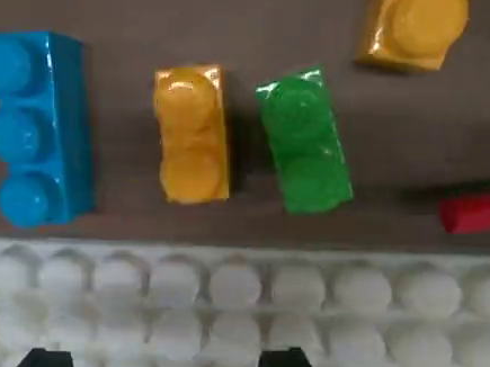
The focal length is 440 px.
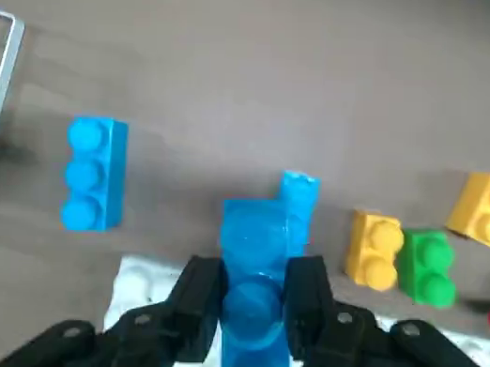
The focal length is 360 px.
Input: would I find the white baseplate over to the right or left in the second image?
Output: left
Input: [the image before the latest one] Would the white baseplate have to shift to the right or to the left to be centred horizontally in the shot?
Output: right
